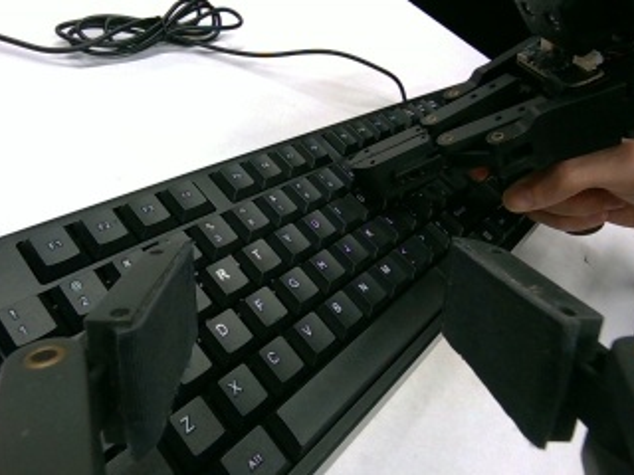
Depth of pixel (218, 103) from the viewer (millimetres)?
273 mm
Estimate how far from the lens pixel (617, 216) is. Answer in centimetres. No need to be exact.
24 cm
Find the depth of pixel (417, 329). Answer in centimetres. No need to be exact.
20 cm
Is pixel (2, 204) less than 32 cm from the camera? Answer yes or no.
Yes
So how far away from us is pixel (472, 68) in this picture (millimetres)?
495 mm
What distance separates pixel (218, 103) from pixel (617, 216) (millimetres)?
238 mm
